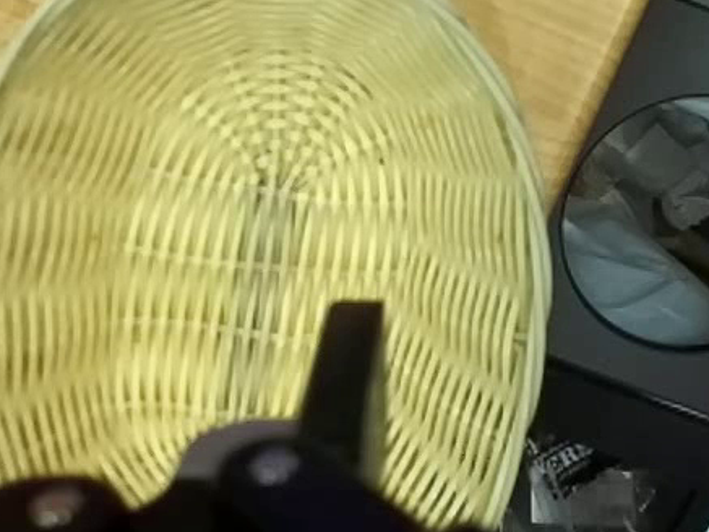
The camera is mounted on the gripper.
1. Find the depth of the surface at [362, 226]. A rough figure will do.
36 centimetres
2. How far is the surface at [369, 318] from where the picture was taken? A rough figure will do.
15 centimetres
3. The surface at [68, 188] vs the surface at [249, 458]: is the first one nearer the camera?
nope
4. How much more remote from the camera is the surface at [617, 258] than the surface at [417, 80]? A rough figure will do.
51 centimetres
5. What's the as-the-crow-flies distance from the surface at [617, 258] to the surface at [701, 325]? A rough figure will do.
8 centimetres
